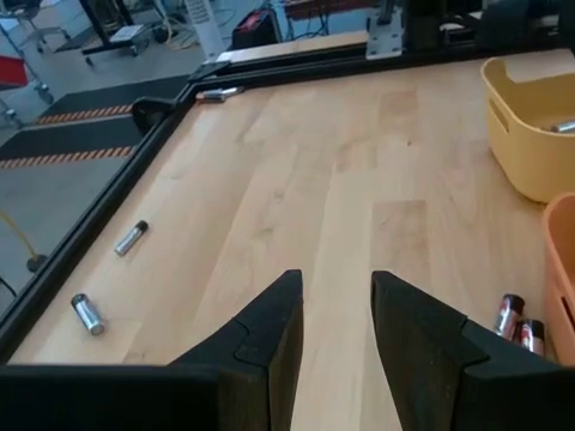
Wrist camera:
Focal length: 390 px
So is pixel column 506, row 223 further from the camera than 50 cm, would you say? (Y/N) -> N
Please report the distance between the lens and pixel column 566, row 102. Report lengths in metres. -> About 0.373 m
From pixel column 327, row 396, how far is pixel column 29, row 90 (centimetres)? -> About 421.0 cm
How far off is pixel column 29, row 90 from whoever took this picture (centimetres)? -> About 354.8 cm
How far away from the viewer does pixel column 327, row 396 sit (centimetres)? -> About 24.7 cm
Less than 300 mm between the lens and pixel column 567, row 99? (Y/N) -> N
